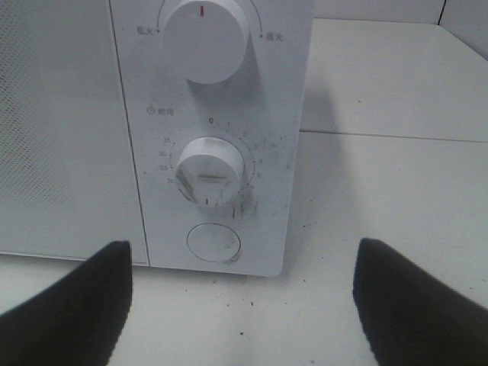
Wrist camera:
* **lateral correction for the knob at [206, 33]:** left
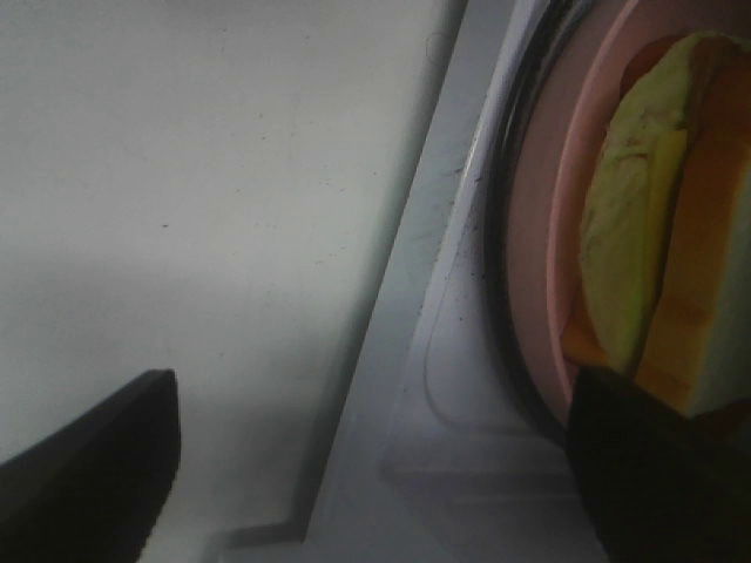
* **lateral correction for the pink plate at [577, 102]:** right
